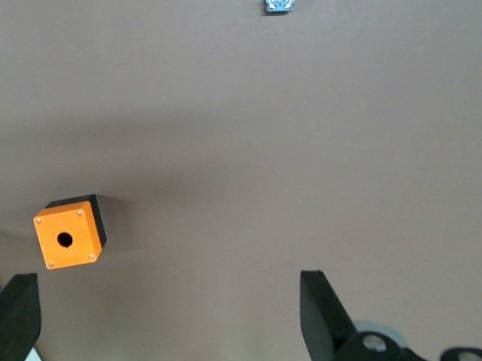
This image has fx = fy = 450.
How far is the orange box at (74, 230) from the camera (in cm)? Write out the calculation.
Actual size ≈ 8.8 cm
Edges: (39, 240), (102, 224)
Size in the image = √((102 − 39)² + (240 − 224)²) = 65 px
Depth = focal length × actual size ÷ size in the image = 450 × 8.8 ÷ 65 = 60.9 cm
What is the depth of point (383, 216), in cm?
64.6
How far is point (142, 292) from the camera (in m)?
0.680
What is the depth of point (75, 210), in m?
0.597
